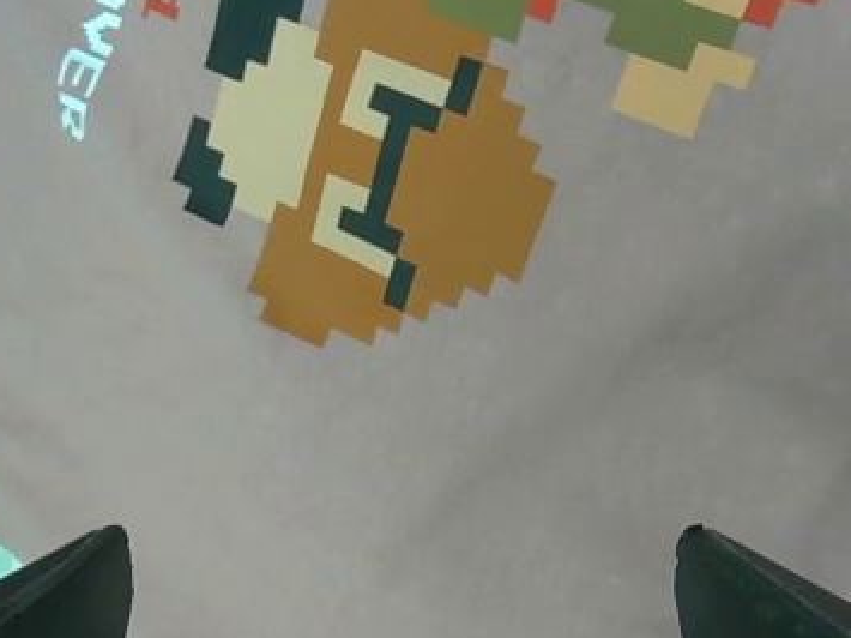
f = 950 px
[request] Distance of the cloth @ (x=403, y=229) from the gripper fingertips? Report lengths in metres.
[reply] about 0.133 meters
